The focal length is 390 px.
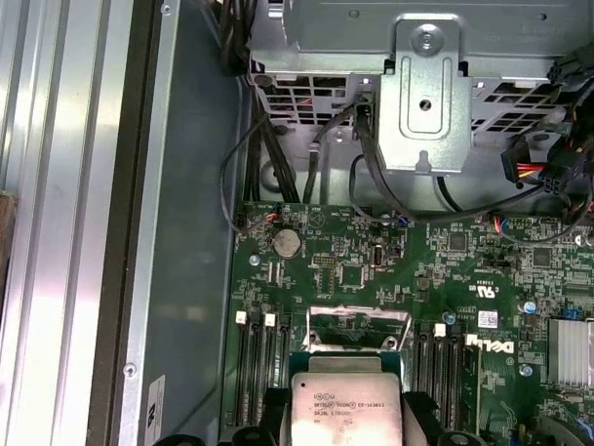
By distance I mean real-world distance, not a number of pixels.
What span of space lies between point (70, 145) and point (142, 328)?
26.0 cm

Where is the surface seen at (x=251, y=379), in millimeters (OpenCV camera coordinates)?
(-33, 112, 277)

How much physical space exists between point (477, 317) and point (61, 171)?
13.86 inches

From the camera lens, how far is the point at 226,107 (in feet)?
0.83

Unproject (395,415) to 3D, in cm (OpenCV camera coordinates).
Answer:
(3.7, 7.2, 14.4)

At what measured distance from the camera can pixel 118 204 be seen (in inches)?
5.52

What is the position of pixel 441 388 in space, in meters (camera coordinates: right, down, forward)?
(0.101, 0.116, 0.268)

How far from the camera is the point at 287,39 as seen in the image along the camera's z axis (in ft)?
0.69

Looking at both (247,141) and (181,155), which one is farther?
(247,141)

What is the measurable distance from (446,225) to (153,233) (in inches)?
8.35

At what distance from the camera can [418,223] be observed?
0.898 ft

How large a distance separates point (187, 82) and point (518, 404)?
29.4 centimetres

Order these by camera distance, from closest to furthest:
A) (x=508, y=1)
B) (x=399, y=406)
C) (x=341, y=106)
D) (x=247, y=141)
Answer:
1. (x=399, y=406)
2. (x=508, y=1)
3. (x=341, y=106)
4. (x=247, y=141)

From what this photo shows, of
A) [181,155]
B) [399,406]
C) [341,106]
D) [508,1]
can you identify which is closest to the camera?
[399,406]

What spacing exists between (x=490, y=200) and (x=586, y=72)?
0.11m

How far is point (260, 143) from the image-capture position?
30.1 centimetres

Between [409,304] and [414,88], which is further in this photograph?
[409,304]

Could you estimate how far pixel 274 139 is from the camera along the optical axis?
0.964 feet

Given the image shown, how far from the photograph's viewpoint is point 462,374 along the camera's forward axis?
26.4 cm

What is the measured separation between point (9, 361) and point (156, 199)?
29.0 centimetres

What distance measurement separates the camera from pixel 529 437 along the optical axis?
252 mm

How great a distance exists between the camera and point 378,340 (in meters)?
0.28
